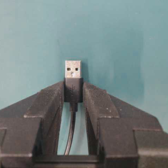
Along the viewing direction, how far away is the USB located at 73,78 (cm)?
Roughly 16.0 centimetres
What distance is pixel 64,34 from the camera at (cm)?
Roughly 14.8 centimetres
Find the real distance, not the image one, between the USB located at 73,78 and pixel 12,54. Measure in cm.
Roughly 4.5 centimetres
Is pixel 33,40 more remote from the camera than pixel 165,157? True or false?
True
